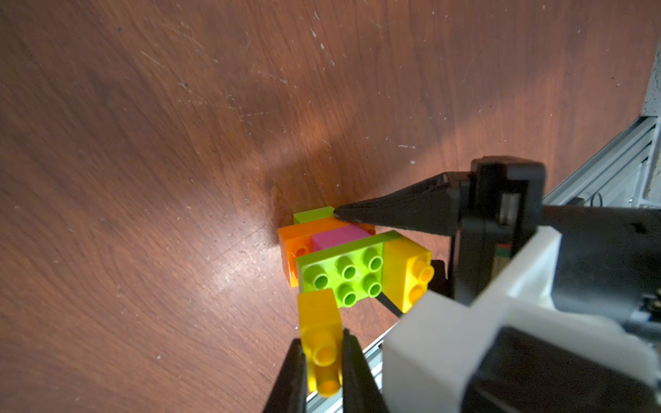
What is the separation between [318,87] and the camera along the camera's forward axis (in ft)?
0.507

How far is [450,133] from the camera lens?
21.1 centimetres

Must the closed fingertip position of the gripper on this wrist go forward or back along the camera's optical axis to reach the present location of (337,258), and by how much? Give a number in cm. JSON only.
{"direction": "forward", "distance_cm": 3.2}

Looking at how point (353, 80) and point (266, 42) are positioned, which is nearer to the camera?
point (266, 42)

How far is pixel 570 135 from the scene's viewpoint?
28.7 cm

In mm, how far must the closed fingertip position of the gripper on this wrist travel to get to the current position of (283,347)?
144

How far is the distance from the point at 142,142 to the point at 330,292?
0.423 ft

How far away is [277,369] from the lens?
0.222 metres

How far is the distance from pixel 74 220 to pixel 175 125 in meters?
0.075

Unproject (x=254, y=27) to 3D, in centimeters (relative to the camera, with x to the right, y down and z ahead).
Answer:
(-4.1, -9.8, 13.1)

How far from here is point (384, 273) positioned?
0.454 feet

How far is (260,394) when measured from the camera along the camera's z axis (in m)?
0.225

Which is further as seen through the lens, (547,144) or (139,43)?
(547,144)

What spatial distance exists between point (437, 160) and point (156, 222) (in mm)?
226

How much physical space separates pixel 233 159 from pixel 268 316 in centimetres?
12.6

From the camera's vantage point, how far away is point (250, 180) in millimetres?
157

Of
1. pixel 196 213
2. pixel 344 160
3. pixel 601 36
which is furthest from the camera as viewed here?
pixel 601 36

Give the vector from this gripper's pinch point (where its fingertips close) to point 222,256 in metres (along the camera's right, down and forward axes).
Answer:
(-0.074, -0.021, 0.071)

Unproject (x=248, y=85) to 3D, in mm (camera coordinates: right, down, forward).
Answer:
(-46, -71, 139)

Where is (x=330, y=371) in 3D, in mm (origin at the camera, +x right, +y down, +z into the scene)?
(2, 52, 81)

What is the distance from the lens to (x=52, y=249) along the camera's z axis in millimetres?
130

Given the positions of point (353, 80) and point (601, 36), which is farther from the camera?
point (601, 36)

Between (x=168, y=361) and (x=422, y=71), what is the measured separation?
0.287 metres

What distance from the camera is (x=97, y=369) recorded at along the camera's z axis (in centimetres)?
15.9

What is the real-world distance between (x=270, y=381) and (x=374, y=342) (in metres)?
0.116

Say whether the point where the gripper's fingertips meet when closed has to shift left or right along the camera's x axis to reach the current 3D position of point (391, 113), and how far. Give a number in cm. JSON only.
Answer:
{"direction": "right", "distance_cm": 5.1}

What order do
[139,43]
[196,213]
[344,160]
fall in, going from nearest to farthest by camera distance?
[139,43]
[196,213]
[344,160]
